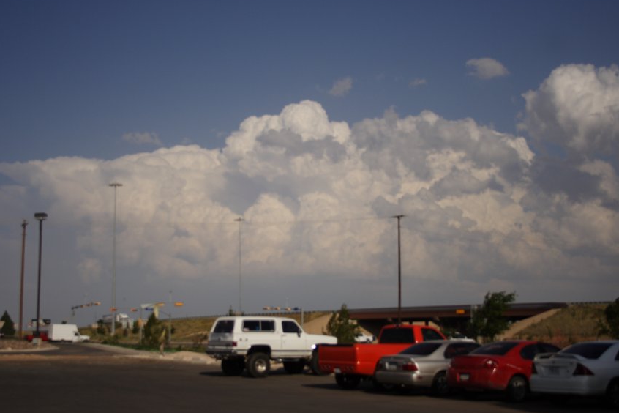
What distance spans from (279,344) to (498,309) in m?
23.0

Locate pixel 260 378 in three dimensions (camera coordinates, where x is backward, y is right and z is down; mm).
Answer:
(-27841, -1801, 6382)

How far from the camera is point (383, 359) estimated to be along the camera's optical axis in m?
21.2

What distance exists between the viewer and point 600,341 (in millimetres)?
18101

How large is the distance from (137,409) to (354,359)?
7761mm

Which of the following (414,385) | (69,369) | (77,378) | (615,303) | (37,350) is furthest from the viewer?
(37,350)

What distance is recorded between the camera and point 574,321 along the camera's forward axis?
74924mm

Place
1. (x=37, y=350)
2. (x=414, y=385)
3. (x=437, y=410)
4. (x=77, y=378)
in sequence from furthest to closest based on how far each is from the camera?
(x=37, y=350) > (x=77, y=378) > (x=414, y=385) > (x=437, y=410)

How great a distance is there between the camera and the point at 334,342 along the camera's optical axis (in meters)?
30.8

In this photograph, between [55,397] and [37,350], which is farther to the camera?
[37,350]

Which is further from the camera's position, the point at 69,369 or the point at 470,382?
the point at 69,369

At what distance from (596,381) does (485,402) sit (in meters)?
3.23

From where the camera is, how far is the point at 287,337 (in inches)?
1153

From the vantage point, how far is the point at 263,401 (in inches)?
734

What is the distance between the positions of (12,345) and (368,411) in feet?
172

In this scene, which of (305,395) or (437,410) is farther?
(305,395)

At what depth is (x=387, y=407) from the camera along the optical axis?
17549mm

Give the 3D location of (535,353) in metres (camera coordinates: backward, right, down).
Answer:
(-19.45, 5.88, 3.81)

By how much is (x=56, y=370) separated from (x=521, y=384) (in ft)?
67.2

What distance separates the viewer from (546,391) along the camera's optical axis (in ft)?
56.7

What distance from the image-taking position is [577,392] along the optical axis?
55.0 ft

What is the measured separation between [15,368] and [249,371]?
11.3 meters

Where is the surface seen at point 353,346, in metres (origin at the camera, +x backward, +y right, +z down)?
(-22.68, 1.34, 4.23)
